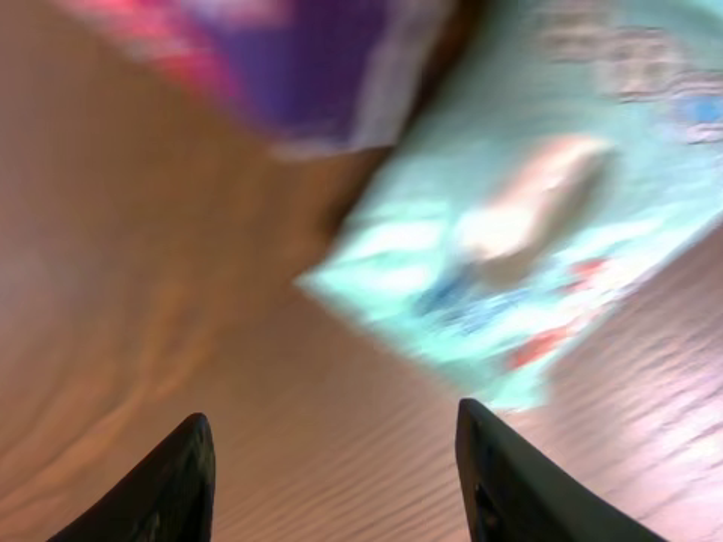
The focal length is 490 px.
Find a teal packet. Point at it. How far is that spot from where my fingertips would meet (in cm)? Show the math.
Where the fingertips would meet: pixel (319, 448), depth ≈ 9.5 cm
Teal packet: pixel (668, 77), depth ≈ 11.9 cm
Forward = object depth - fingertip depth = 11.9 - 9.5 = 2.4 cm
Right of the fingertips ≈ 8.5 cm
Down from the fingertips ≈ -8.2 cm
Distance = √(forward² + right² + down²) = √(2.4² + 8.5² + (-8.2)²) = 12.1 cm
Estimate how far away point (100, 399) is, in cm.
26.5
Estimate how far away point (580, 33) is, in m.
0.122
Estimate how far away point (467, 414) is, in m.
0.091
